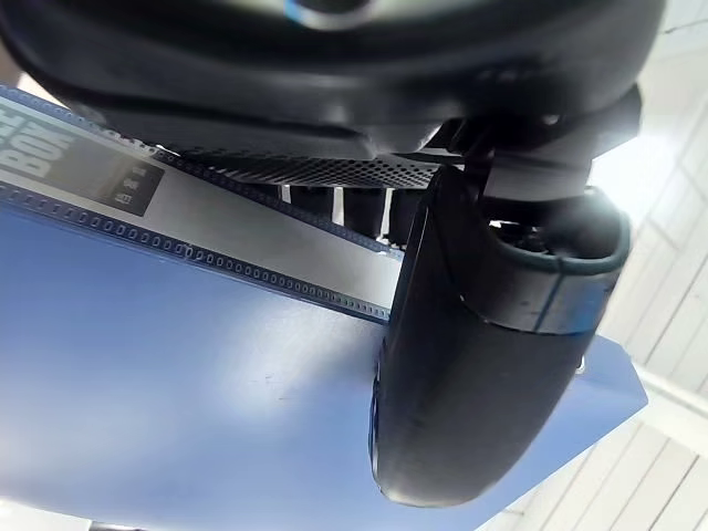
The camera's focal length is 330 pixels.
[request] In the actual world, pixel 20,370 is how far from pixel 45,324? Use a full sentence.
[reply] A string stretched from pixel 20,370 to pixel 45,324 would measure 2.4 centimetres.
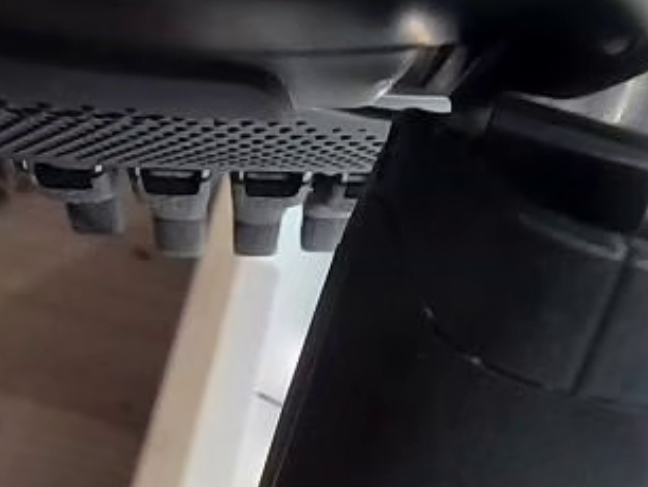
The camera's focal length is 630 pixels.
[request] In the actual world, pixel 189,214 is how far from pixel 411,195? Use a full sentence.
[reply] A string stretched from pixel 189,214 to pixel 411,195 would measure 10.6 centimetres.
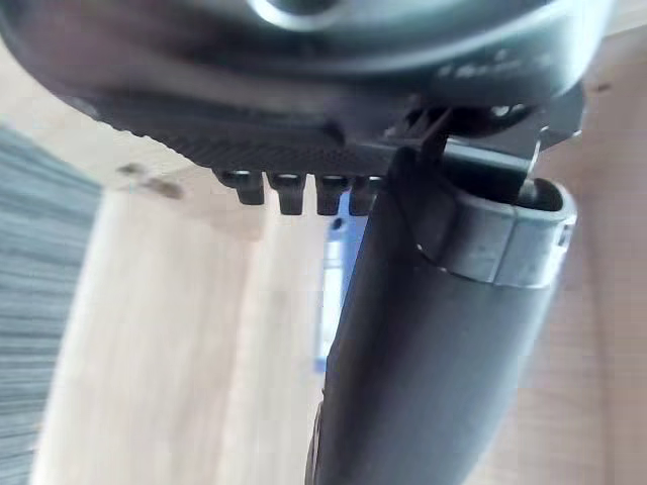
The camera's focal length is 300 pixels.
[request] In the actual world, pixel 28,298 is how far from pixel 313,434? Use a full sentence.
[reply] A string stretched from pixel 28,298 to pixel 313,434 would measure 67.1 centimetres.
